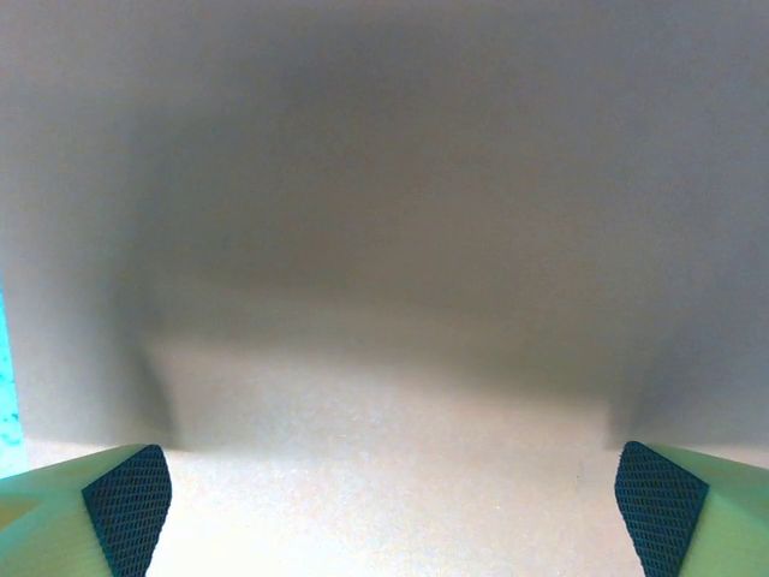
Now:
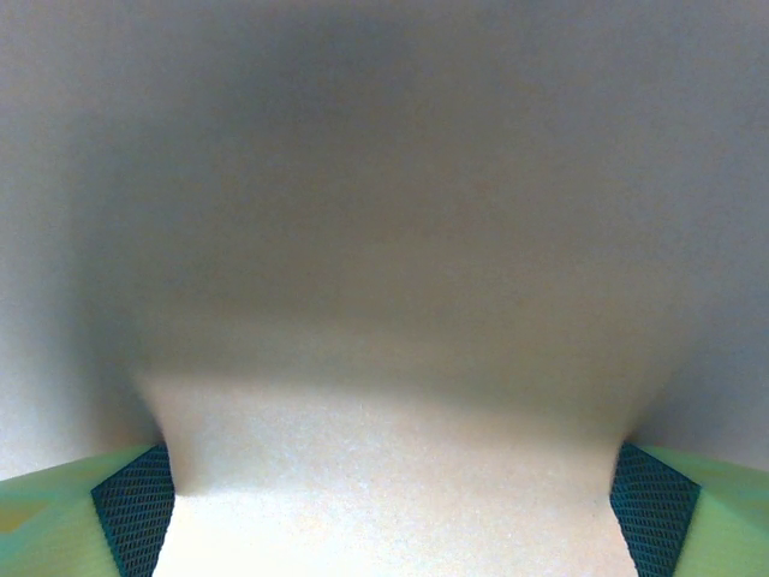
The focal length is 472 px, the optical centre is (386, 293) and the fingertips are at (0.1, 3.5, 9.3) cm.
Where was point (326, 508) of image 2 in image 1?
[327, 475]
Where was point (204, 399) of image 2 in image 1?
[221, 367]
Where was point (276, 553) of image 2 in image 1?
[279, 518]
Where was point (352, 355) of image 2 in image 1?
[362, 326]
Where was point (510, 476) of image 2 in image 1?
[500, 448]
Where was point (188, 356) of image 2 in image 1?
[208, 327]
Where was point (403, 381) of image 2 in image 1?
[405, 354]
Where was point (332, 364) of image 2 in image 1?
[341, 336]
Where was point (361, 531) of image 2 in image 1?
[359, 499]
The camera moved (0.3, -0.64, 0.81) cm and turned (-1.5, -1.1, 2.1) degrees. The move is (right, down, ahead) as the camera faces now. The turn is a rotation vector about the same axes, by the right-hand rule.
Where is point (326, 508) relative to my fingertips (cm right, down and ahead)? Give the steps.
Same point in image 1: (327, 475)
Lens distortion: small
Corrected for the turn = (327, 475) rotated by (1.5, 1.1, -2.1) degrees = (343, 462)
Parallax in y = 462 - 508 = -46 px
Pixels from centre = 462 - 293 = 169 px
Depth = (focal length * move down - pixels from centre * move ahead) / parallax = (472 * (-0.64) - 169 * 0.81) / (-46) = (-302.08 - 136.89) / (-46) = -438.97 / (-46) = 9.5 cm
Right of the camera = (x - centre x) * depth / focal length = (326 - 386) * 9.5 / 472 = -1.2 cm
Down from the camera = (y - centre y) * depth / focal length = (508 - 293) * 9.5 / 472 = 4.3 cm
From the fingertips = (right, down, depth) - fingertips = (-1.2, 4.3, 9.5) - (0.1, 3.5, 9.3) = (-1.3, 0.8, 0.2) cm
Would the fingertips close on that exact spot? yes
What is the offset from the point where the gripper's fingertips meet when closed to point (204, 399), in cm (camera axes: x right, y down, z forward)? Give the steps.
Same point in image 1: (221, 367)
Lens distortion: small
Corrected for the turn = (221, 367) rotated by (1.5, 1.1, -2.1) degrees = (234, 360)
Parallax in y = 360 - 399 = -39 px
Pixels from centre = 360 - 293 = 67 px
Depth = (focal length * move down - pixels from centre * move ahead) / parallax = (472 * (-0.64) - 67 * 0.81) / (-39) = (-302.08 - 54.27) / (-39) = -356.35 / (-39) = 9.1 cm
Right of the camera = (x - centre x) * depth / focal length = (204 - 386) * 9.1 / 472 = -3.5 cm
Down from the camera = (y - centre y) * depth / focal length = (399 - 293) * 9.1 / 472 = 2.0 cm
From the fingertips = (right, down, depth) - fingertips = (-3.5, 2.0, 9.1) - (0.1, 3.5, 9.3) = (-3.6, -1.5, -0.2) cm
Would the fingertips close on that exact spot? maybe
